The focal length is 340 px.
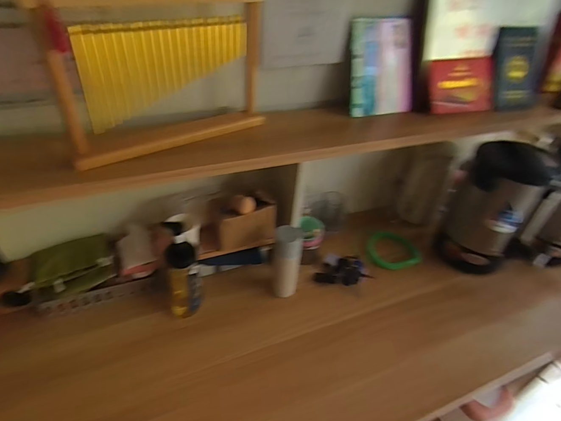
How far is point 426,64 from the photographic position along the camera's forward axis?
0.831 meters

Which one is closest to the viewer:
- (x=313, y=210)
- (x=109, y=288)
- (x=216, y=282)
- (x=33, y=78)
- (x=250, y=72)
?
(x=33, y=78)

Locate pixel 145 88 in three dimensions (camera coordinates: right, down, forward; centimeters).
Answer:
(-23.3, -21.1, 59.1)

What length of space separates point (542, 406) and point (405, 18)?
1.386m

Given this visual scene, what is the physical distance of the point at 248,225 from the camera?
816mm

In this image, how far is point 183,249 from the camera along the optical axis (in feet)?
2.374

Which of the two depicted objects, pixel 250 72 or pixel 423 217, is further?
pixel 423 217

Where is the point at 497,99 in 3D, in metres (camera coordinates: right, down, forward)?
(0.572, -0.292, 0.900)

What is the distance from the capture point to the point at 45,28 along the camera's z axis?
0.465 m

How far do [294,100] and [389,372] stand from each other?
26.89 inches

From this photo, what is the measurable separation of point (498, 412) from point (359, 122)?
3.918ft

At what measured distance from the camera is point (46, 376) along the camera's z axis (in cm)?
74.5

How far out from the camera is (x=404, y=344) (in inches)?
31.93

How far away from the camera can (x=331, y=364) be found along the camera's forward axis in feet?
2.727

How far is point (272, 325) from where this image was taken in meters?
0.868

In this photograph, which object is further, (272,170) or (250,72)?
(272,170)

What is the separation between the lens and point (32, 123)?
626mm

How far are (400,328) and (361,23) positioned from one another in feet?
2.335

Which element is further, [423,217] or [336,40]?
[423,217]

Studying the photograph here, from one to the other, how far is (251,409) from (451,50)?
1044mm

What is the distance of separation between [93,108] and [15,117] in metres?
0.182

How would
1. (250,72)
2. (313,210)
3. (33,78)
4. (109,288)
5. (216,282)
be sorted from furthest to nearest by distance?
(313,210)
(216,282)
(109,288)
(250,72)
(33,78)

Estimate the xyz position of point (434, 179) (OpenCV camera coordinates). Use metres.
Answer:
(0.448, -0.090, 0.990)
